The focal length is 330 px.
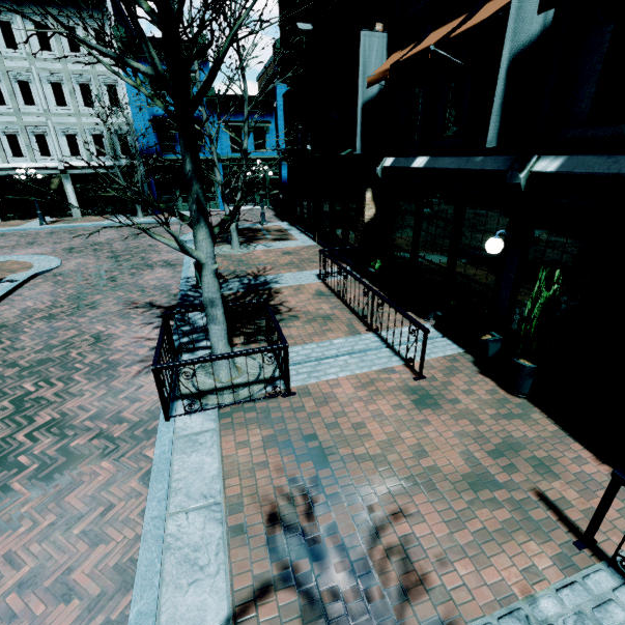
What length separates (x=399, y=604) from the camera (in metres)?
3.12

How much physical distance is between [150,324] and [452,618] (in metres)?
8.22

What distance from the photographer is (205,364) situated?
670 cm

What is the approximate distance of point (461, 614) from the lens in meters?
3.06

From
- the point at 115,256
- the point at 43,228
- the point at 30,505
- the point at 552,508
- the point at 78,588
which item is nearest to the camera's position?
the point at 78,588

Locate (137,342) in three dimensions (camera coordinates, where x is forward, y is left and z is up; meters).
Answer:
(7.85, 4.13, -0.71)

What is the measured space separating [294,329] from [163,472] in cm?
431

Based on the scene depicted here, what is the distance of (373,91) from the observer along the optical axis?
9.09 m

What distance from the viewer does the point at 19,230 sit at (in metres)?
20.7

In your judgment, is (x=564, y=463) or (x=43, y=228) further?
(x=43, y=228)

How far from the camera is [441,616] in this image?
304 cm

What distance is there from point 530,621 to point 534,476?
1745 millimetres

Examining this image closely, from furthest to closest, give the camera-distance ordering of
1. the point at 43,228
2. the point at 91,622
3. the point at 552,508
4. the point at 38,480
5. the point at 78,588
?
the point at 43,228 > the point at 38,480 > the point at 552,508 > the point at 78,588 > the point at 91,622

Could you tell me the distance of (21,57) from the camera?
66.5 ft

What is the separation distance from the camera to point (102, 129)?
2287cm

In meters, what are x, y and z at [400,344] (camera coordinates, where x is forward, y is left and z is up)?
(6.70, -1.78, -0.65)

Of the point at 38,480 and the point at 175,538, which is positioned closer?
the point at 175,538

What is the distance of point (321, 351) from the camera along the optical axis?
278 inches

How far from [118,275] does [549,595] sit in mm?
13911

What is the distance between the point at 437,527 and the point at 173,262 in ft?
43.2

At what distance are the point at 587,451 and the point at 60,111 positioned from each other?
3102 centimetres

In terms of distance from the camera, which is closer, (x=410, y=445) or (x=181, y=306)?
(x=410, y=445)

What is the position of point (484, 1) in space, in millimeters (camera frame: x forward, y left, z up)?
(6015, -3177, 5740)
